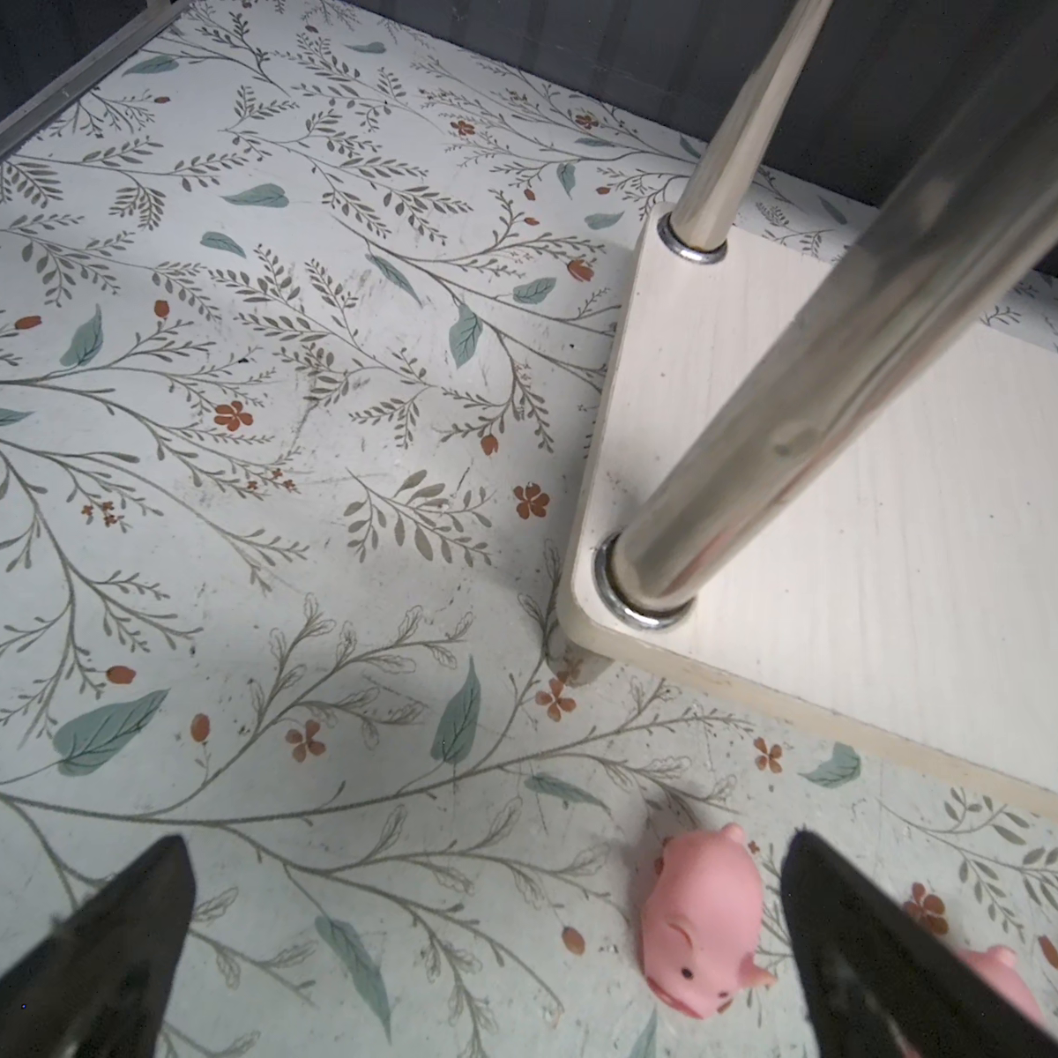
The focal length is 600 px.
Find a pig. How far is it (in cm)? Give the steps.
Position in the image: (700, 920)
Edge pixels: (641, 931), (761, 914)
Size in pixels = sqrt((761 - 641)^2 + (931 - 914)^2) = 121 px
Actual size ≈ 3.5 cm
Depth = focal length * actual size / size in pixels = 600 * 3.5 / 121 = 17.4 cm
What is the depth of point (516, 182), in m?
0.359
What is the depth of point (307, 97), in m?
0.356
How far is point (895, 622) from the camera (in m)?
0.182
